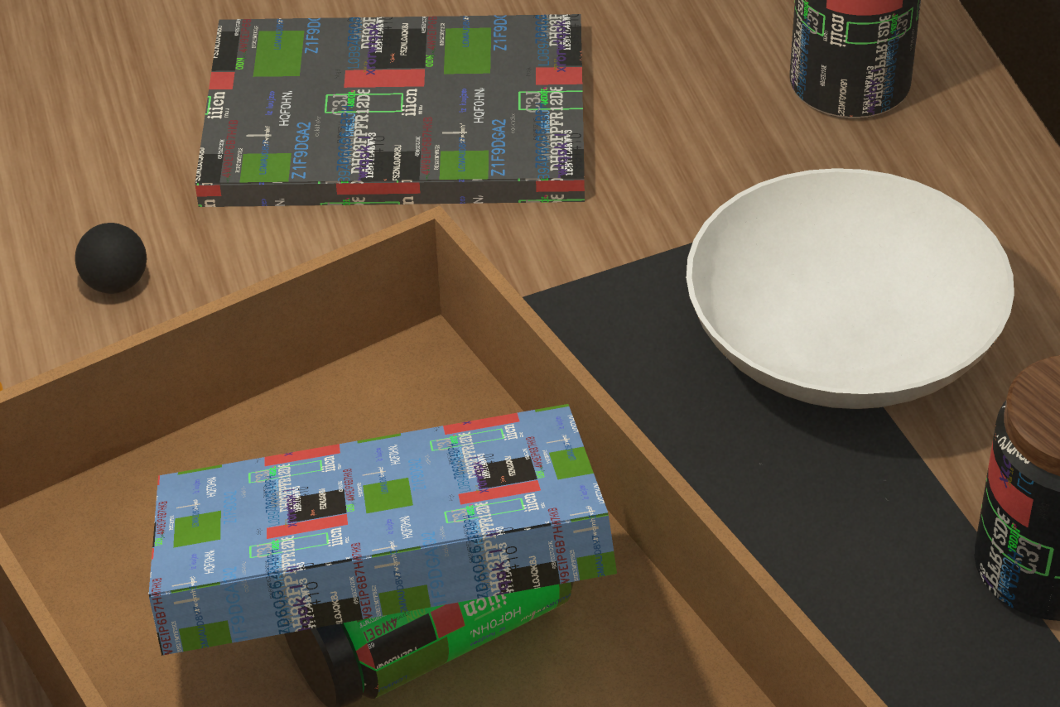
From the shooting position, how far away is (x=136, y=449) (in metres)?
1.300

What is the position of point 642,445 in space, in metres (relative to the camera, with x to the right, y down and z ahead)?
(0.055, 0.045, 1.198)

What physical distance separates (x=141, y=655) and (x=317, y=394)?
7.51 inches

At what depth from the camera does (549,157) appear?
1.436 m

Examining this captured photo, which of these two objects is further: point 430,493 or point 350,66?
point 350,66

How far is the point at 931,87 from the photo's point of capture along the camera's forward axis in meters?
1.502

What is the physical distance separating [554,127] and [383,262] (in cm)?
18.8

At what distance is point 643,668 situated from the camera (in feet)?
3.912

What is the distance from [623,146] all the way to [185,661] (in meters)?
0.444

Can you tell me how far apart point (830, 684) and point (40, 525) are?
0.421 m

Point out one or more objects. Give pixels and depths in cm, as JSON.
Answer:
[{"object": "ball", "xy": [110, 257], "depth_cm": 136.1}, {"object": "bowl", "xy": [849, 286], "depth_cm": 137.4}]

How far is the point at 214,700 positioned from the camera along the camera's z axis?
3.885ft

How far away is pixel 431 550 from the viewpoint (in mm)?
1068

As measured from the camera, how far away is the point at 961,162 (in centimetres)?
145.3

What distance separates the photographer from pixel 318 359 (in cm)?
133.5

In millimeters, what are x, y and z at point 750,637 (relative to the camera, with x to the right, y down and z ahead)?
(105, 135, 1168)

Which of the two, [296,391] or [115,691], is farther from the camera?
[296,391]

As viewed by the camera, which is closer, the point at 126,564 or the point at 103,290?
the point at 126,564
